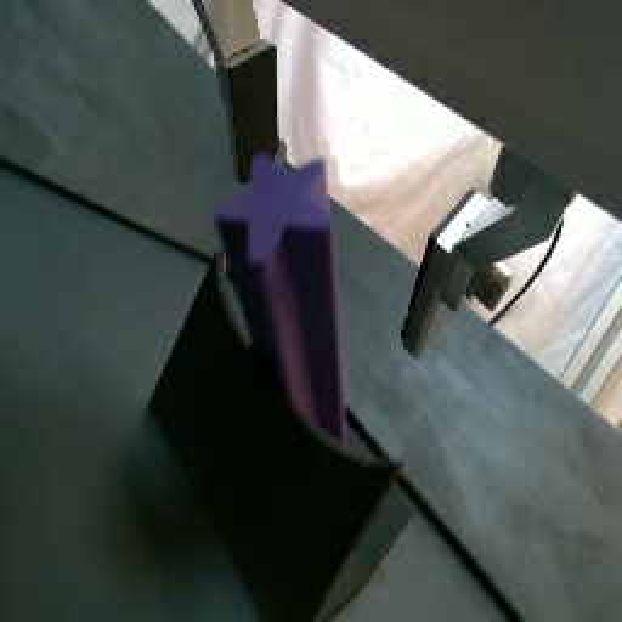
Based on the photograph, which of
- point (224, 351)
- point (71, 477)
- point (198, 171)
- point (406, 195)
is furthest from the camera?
point (406, 195)

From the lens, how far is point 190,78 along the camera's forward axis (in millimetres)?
480

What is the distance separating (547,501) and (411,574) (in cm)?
17.2

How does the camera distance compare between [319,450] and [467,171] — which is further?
[467,171]

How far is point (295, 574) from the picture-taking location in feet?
0.493

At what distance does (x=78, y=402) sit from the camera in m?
0.175

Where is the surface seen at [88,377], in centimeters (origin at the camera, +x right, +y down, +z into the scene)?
(-10.9, 2.4, 19.2)

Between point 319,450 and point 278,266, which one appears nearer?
point 278,266

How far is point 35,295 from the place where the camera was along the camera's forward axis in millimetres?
213

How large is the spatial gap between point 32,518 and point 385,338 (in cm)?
36.4

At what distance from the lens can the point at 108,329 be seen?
23.6 cm

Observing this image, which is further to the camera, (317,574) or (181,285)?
(181,285)

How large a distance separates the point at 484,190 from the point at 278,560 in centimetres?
52.7

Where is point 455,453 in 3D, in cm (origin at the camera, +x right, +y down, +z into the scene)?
(14.6, 10.0, 36.4)

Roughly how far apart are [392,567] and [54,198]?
35.2cm

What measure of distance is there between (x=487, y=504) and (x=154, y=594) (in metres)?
0.304

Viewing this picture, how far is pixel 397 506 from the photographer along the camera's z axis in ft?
0.743

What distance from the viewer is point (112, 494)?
15.1 centimetres

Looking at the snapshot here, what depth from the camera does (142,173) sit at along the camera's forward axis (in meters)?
0.411

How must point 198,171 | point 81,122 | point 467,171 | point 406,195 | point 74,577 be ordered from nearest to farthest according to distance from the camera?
point 74,577 → point 81,122 → point 198,171 → point 467,171 → point 406,195

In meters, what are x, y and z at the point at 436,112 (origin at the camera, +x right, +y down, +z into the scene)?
(0.217, -0.247, 0.620)

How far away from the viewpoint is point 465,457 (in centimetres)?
36.1
